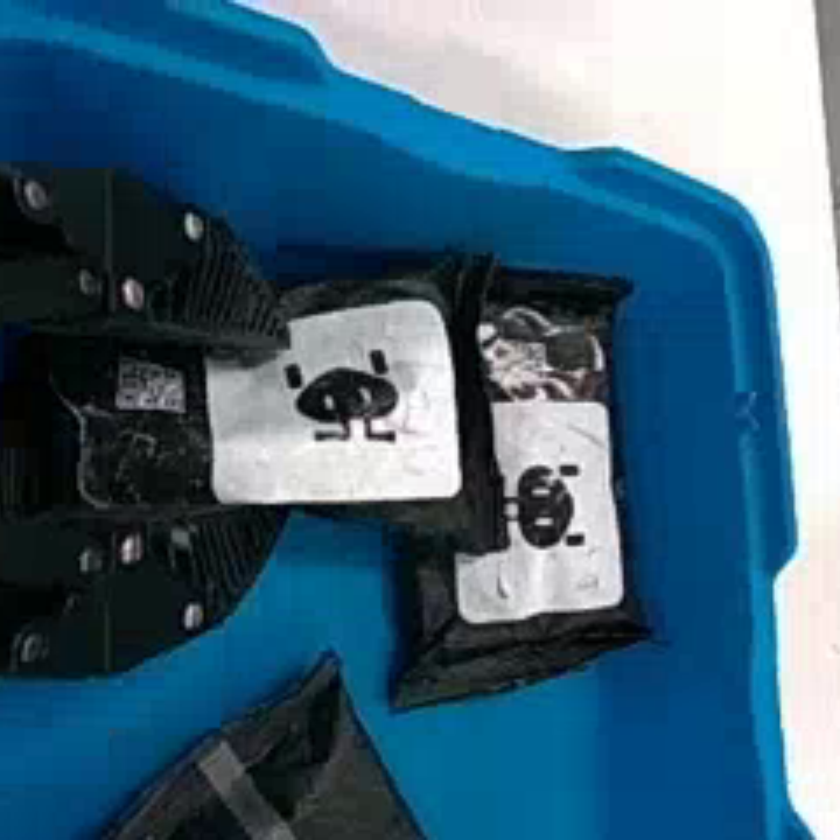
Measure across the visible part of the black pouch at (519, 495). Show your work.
Actual size: about 13.1 cm
Edges: (519, 271), (519, 684)
Size in pixels = 684 - 271 = 413 px
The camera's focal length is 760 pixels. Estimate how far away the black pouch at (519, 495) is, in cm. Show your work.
Depth = focal length * actual size / size in pixels = 760 * 13.1 / 413 = 24.1 cm
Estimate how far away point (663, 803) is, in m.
0.259
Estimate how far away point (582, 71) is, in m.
0.323
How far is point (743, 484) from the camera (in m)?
0.248
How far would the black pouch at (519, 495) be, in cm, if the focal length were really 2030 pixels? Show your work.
Depth = focal length * actual size / size in pixels = 2030 * 13.1 / 413 = 64.4 cm
